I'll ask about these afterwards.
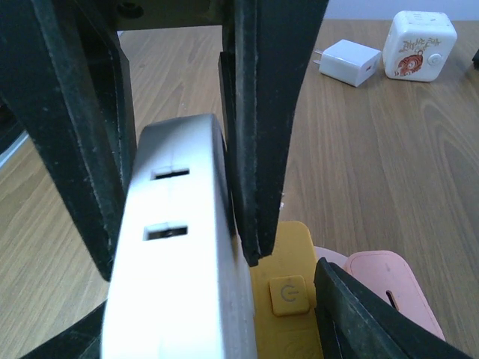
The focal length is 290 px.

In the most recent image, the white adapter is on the right.
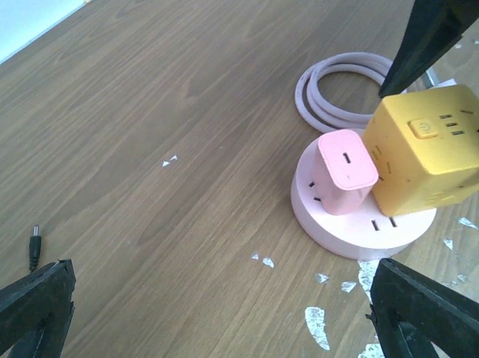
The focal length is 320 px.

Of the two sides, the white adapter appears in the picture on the right.
